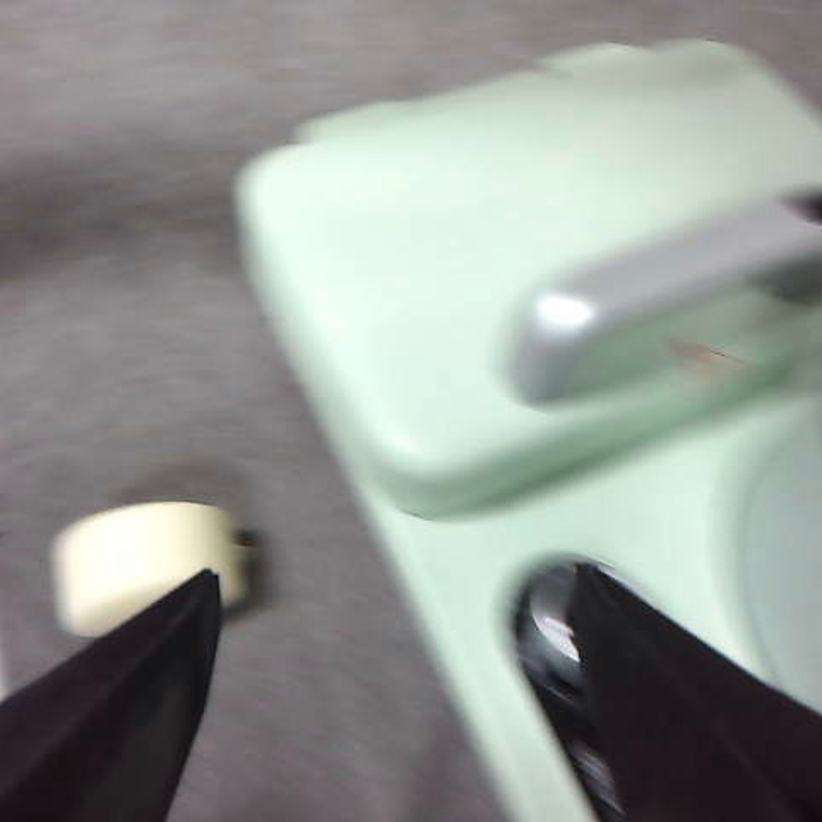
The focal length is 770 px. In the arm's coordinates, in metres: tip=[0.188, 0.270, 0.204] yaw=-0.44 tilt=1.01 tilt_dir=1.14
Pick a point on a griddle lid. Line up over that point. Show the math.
Griddle lid: at (519, 257)
Going straight down, the gripper lands at: (390, 804)
Gap right in the image ≈ 0.045 m
Gap up in the image ≈ 0.169 m
Image right, in the arm's axes = (cos(yaw), sin(yaw)) = (cos(-0.44), sin(-0.44)) = (0.905, -0.426)
Image up, in the arm's axes = (-sin(yaw), cos(yaw)) = (0.426, 0.905)
Move = gap right · image right + gap up · image up = 0.045 · (0.905, -0.426) + 0.169 · (0.426, 0.905) = (0.113, 0.134) m
New position = tip + move = (0.188, 0.270) + (0.113, 0.134) = (0.301, 0.404) m
Distance to move = √(0.113² + 0.134²) = 0.175 m
Lined up before moving (within 0.02 m)? 0.175 ≥ 0.02, so no
